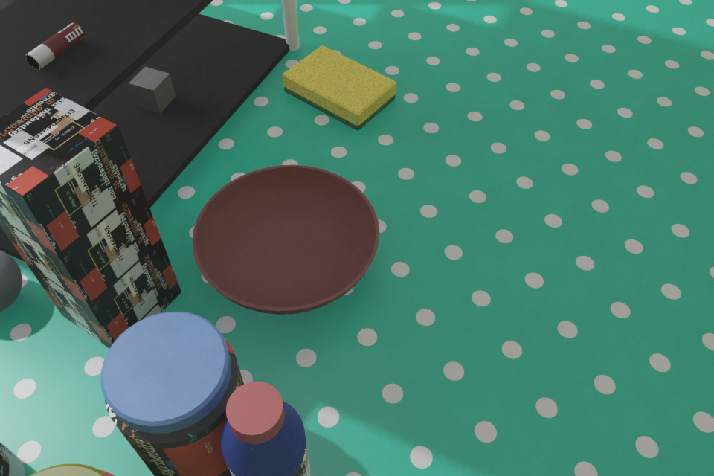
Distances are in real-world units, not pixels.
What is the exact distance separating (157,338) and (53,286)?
14.1 centimetres

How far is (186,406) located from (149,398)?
22mm

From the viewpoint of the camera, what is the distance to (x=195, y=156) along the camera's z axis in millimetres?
646

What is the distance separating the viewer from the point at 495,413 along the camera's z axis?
1.574ft

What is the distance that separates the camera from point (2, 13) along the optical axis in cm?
55.1

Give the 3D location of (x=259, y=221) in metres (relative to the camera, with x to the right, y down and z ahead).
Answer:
(-0.091, -0.016, 0.582)

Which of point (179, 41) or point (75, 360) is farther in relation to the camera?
point (179, 41)

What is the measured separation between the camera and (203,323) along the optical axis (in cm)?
38.8

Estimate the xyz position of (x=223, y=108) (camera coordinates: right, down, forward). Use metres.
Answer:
(-0.144, -0.140, 0.680)

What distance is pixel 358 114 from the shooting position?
65.5 centimetres

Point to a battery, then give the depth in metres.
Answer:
(55,46), 0.503 metres

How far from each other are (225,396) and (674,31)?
72.8 centimetres

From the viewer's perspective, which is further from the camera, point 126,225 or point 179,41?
point 179,41

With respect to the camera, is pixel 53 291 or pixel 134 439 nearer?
pixel 134 439

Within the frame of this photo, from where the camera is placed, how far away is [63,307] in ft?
1.646

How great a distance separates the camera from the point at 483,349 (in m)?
0.513

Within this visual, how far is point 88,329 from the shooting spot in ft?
1.656

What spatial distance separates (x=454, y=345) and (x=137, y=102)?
0.424 metres

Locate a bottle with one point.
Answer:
(263, 434)
